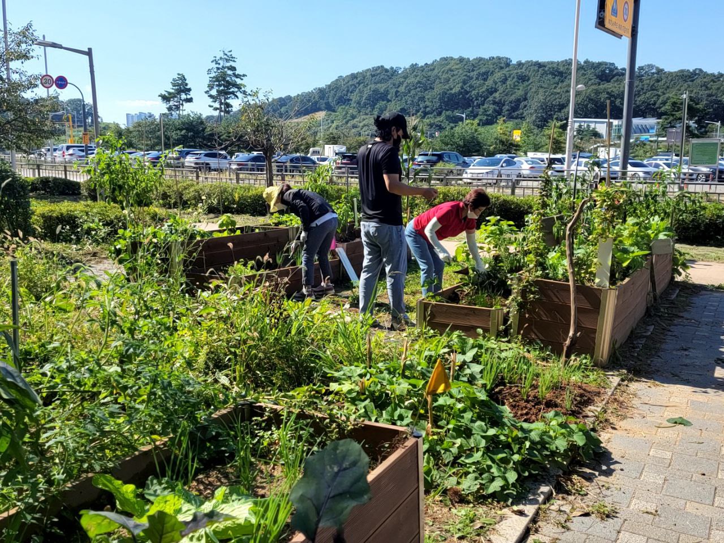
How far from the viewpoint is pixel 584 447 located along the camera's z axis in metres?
3.28

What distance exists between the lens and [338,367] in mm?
3281

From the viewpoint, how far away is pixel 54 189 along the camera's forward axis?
22672mm

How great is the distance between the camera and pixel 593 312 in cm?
464

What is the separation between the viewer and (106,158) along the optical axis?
298 inches

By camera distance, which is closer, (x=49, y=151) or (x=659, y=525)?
(x=659, y=525)

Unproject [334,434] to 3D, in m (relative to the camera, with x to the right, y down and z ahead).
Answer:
(-0.11, 0.62, 2.35)

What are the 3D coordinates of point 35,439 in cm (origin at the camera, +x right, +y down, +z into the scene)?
(-99, 51, 186)

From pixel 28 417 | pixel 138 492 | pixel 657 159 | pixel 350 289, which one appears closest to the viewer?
pixel 28 417

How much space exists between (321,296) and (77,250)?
13.9 ft

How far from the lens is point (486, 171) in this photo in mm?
29047

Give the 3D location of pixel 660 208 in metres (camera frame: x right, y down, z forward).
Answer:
(4.14, -0.87, 8.52)

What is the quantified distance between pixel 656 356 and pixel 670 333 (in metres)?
0.83

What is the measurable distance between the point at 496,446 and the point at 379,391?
637mm

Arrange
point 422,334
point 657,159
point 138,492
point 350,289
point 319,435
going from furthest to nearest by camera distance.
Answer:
point 657,159
point 350,289
point 422,334
point 319,435
point 138,492

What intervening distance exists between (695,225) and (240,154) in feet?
111

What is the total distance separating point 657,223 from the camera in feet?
22.8

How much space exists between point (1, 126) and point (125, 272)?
17.5 metres

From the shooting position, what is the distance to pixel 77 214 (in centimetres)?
663

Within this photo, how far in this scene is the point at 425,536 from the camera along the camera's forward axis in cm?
242

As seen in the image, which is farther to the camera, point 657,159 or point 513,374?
point 657,159

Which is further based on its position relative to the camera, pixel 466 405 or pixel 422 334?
pixel 422 334

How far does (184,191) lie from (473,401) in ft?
55.1
